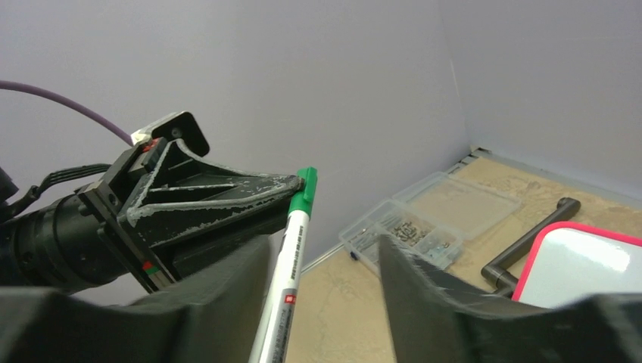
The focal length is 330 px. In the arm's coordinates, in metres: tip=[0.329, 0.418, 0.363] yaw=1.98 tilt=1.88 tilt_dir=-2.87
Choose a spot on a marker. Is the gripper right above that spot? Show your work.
Marker: pixel (272, 332)
Going straight down, the gripper lands at: (322, 243)
Offset right in the image ~ -0.013 m
Offset up in the image ~ -0.049 m
Image right, in the arm's axes = (cos(yaw), sin(yaw)) = (cos(1.98), sin(1.98)) = (-0.398, 0.917)
Image up, in the arm's axes = (-sin(yaw), cos(yaw)) = (-0.917, -0.398)
Move = offset right * image right + offset up * image up = -0.013 * (-0.398, 0.917) + (-0.049) * (-0.917, -0.398) = (0.050, 0.008) m
Target = tip + move = (0.329, 0.418) + (0.050, 0.008) = (0.379, 0.426) m
Distance to move = sqrt(0.050**2 + 0.008**2) = 0.051 m
Lined up (within 0.02 m)? 0.051 >= 0.02, so no
